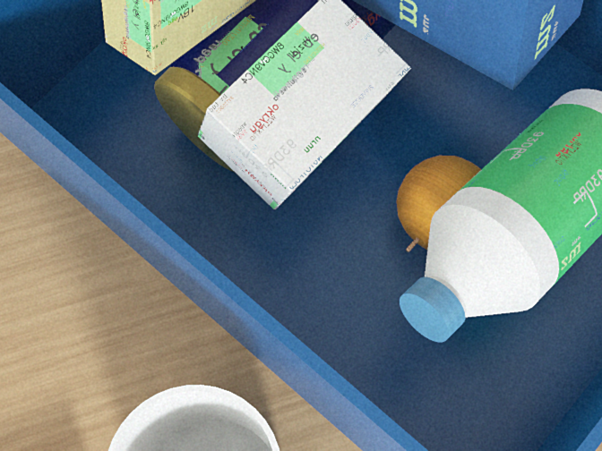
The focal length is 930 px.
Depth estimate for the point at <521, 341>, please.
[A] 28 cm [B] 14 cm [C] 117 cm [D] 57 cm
[D] 57 cm
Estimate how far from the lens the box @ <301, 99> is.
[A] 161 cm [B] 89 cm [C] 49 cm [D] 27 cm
[C] 49 cm
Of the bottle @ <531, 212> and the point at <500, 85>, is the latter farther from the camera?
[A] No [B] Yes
[B] Yes
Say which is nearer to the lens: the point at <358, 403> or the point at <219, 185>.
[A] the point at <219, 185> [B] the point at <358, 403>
[B] the point at <358, 403>
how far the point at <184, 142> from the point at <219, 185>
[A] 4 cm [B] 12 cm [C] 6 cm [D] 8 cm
[A] 4 cm
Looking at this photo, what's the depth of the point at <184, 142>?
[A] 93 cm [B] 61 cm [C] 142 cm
[B] 61 cm
